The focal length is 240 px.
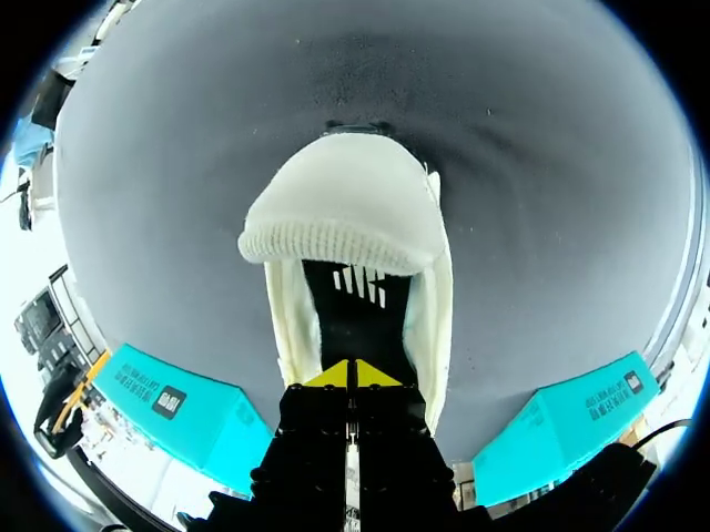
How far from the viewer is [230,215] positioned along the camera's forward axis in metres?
0.163

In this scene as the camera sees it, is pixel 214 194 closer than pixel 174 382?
Yes

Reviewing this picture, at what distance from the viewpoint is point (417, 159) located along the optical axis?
0.436 feet

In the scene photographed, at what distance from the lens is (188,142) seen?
0.448 ft

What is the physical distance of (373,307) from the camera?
141 mm

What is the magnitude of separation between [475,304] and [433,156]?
12.1 cm

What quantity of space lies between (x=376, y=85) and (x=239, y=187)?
121 mm

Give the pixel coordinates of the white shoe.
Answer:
(344, 211)

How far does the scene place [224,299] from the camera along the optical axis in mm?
202

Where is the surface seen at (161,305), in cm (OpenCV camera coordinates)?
(-24.7, 4.3, 22.5)

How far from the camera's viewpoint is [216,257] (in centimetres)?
18.2

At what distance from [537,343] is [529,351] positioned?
14mm

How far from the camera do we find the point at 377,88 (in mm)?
114

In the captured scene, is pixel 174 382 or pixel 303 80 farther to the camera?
pixel 174 382

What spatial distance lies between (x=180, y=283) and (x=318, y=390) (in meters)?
0.219

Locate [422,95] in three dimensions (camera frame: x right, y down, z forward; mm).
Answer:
(43, -112, 113)

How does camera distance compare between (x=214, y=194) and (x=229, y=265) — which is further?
(x=229, y=265)

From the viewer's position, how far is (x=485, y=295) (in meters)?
0.170
